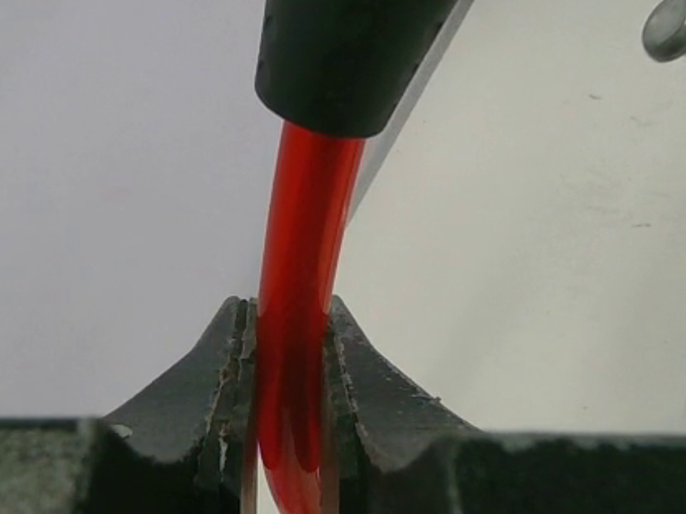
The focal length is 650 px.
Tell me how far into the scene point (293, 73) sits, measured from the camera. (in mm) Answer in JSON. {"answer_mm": 85}
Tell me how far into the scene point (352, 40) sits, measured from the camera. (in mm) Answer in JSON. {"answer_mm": 80}
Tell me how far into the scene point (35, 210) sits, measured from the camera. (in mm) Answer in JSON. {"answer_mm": 495}
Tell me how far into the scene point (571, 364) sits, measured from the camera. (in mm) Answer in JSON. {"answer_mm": 486}
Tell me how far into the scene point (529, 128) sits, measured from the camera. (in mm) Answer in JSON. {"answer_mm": 627}
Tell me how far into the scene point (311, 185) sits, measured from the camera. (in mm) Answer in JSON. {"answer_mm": 96}
